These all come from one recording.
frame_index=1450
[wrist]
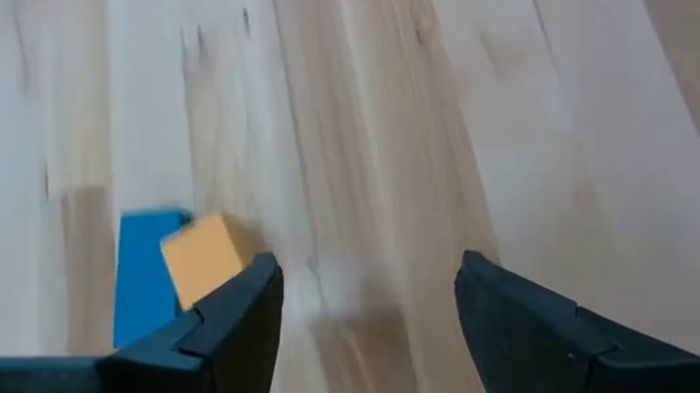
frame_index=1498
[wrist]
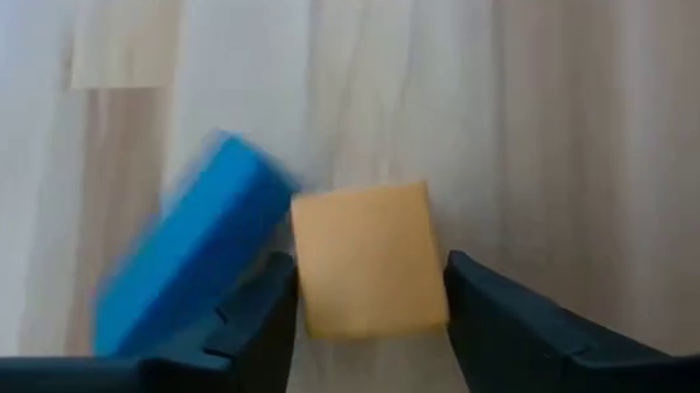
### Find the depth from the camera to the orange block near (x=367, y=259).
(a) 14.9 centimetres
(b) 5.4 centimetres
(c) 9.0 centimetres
c

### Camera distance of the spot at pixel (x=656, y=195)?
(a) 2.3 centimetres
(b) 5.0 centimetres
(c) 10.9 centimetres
c

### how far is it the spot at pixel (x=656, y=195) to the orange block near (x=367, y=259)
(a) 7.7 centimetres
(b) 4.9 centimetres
a

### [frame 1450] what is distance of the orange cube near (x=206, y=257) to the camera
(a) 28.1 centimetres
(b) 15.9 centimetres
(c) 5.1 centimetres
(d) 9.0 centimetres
b

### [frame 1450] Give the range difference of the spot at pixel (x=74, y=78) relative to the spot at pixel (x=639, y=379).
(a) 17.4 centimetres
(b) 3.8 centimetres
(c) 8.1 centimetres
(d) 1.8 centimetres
a

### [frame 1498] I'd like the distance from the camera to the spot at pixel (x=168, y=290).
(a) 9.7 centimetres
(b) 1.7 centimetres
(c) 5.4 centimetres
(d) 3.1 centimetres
a

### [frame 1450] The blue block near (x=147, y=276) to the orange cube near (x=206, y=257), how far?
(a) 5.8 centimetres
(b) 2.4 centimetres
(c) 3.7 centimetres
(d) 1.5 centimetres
c

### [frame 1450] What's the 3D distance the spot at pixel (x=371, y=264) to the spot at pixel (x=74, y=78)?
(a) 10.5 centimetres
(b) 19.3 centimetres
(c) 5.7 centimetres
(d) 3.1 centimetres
b

